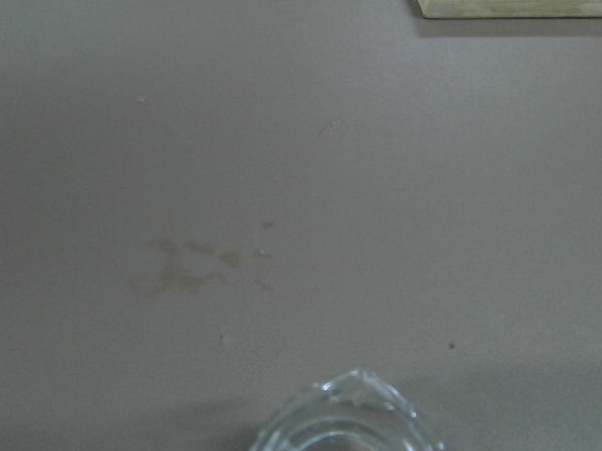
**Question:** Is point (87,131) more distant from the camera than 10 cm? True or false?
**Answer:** true

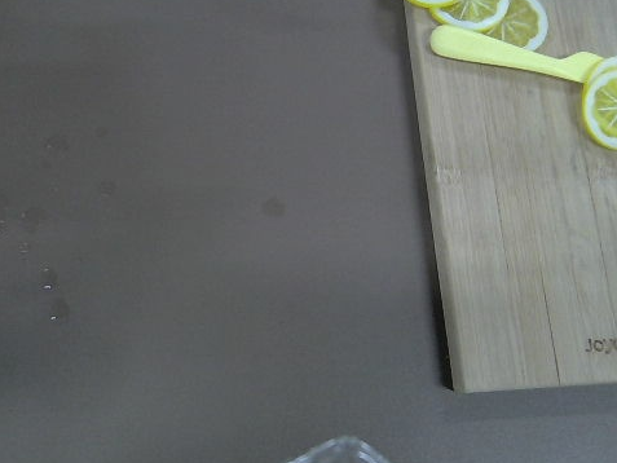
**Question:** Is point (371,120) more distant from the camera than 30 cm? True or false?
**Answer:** true

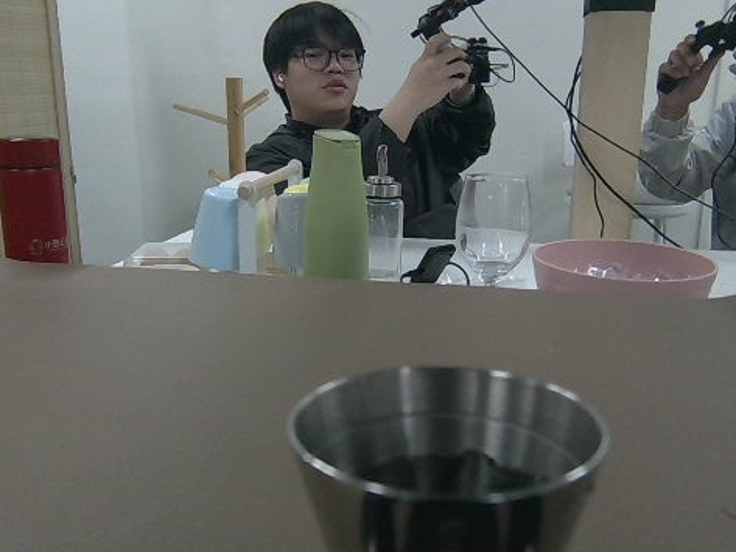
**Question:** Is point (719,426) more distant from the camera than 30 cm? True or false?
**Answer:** true

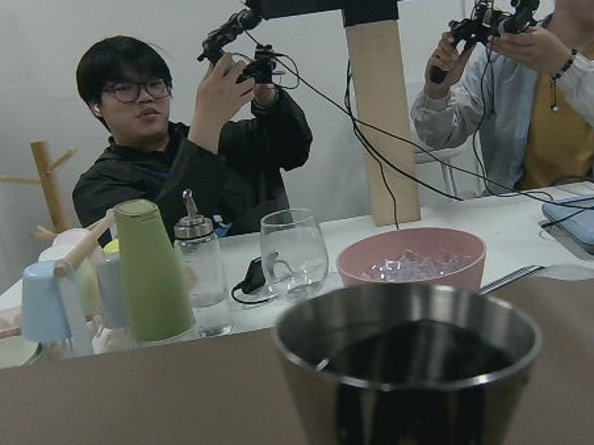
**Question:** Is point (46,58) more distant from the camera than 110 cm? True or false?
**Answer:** true

